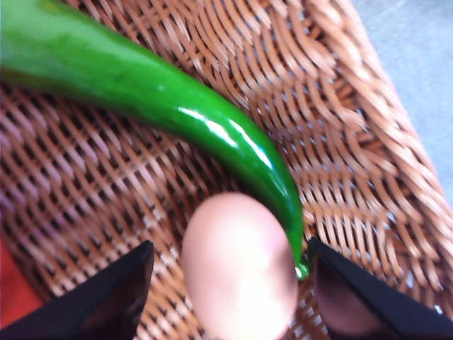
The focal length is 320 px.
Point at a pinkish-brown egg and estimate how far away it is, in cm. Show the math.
Location: (238, 263)
Opposite edges: (185, 277), (291, 258)
Apparent span = √((291 - 185)² + (277 - 258)²) = 108 px
Actual span ≈ 4.2 cm
Distance = focal length × actual span / apparent span = 320 × 4.2 / 108 = 12.4 cm
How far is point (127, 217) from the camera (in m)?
0.14
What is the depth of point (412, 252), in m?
0.13
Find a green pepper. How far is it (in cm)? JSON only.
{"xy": [59, 52], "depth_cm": 9.9}
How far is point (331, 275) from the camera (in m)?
0.10
